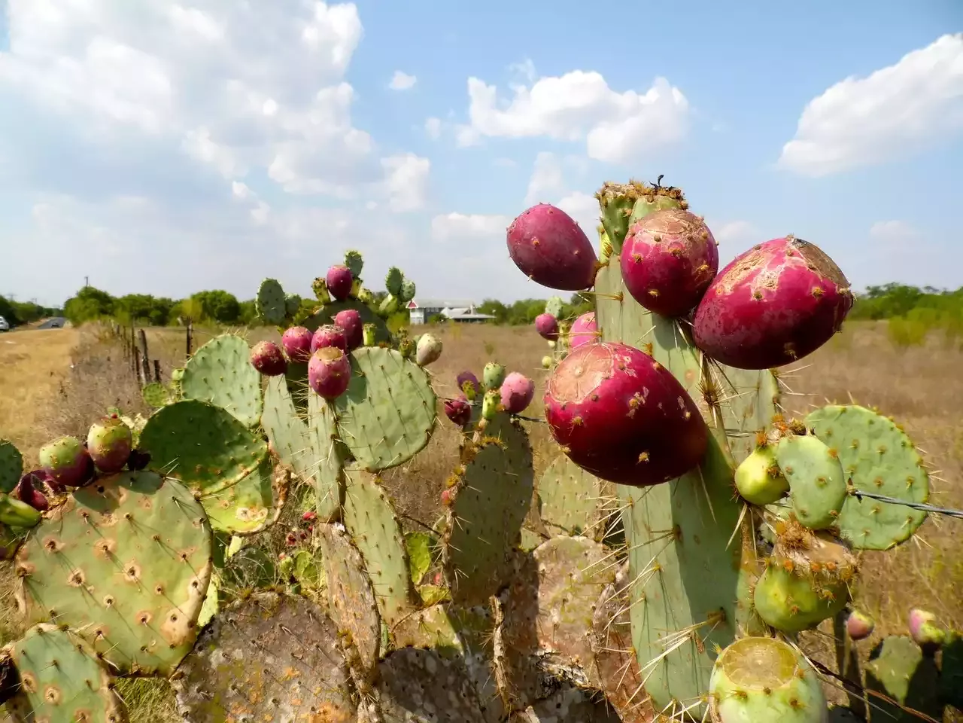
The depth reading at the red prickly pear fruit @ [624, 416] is 263 millimeters.
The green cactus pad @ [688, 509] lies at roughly 351 millimeters from the camera.
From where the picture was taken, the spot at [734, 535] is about 326 millimeters away.
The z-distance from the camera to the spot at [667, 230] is 299 millimeters.
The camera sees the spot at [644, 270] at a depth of 306 millimeters.
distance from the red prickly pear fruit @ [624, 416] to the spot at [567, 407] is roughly 22 millimeters
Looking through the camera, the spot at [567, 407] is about 267 millimeters away.
